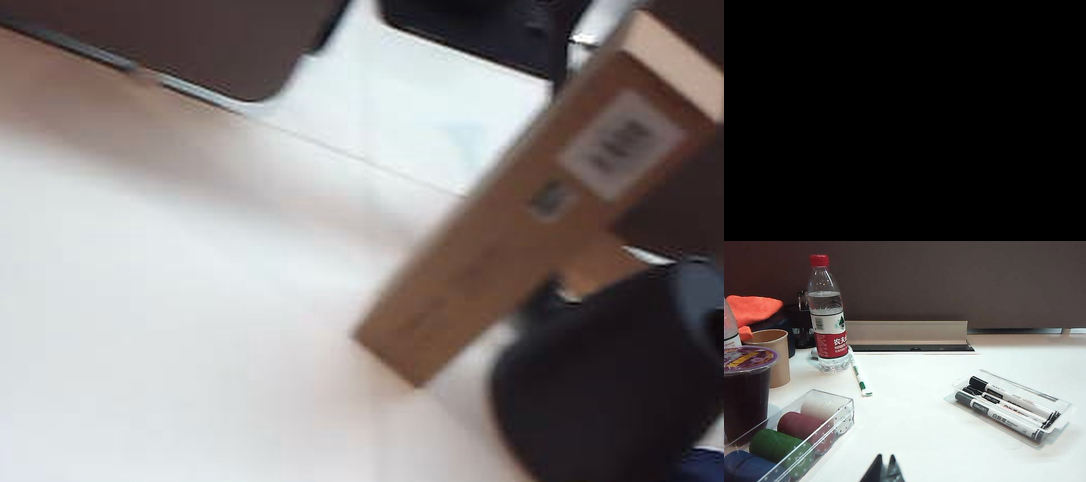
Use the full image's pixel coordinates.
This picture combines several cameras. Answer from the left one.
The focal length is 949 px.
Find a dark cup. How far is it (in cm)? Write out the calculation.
Position in the image: (616, 378)
Edge pixels: (565, 304), (690, 448)
Apparent size = √((690 - 565)² + (448 - 304)²) = 191 px
Real size ≈ 12.6 cm
Depth = focal length × real size / apparent size = 949 × 12.6 / 191 = 62.6 cm
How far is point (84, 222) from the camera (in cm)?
64.0
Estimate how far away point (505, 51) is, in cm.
100.9
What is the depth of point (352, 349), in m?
0.685
